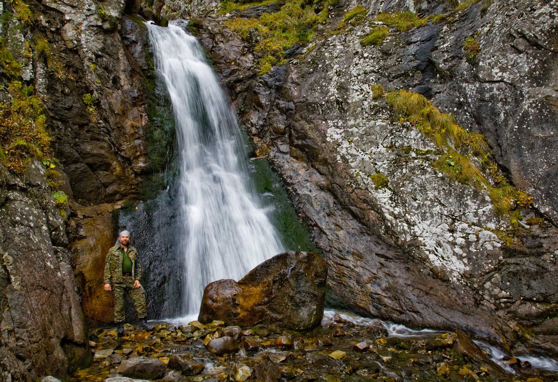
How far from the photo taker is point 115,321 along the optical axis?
5.44 metres

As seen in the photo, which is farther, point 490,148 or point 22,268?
point 490,148

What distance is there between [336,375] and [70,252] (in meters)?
5.27

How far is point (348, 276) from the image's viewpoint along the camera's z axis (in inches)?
280

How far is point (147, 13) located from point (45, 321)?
12.8 m

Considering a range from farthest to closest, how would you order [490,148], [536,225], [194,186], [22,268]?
[194,186], [490,148], [536,225], [22,268]

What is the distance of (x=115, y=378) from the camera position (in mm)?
3287

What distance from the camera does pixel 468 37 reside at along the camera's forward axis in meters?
8.54

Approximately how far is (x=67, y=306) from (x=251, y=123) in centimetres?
824

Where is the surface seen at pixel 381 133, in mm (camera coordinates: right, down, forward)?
(2948, -1670, 8656)

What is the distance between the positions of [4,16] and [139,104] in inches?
133

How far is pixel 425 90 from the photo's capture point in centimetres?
897

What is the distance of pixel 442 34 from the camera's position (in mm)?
9367

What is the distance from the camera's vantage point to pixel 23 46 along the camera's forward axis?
705 centimetres

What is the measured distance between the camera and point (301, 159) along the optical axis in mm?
9719

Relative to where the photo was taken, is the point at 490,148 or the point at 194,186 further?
the point at 194,186

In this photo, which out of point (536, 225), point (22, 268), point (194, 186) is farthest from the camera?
point (194, 186)

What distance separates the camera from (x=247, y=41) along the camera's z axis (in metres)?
13.0

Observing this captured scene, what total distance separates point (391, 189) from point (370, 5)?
30.8 ft

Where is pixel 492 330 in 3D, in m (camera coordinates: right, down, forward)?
(4.02, 2.63, 5.65)

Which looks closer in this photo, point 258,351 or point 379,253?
point 258,351

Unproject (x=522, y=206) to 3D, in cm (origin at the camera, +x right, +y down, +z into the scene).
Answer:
(538, 35, 662)

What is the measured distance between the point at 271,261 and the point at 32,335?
3.73 m
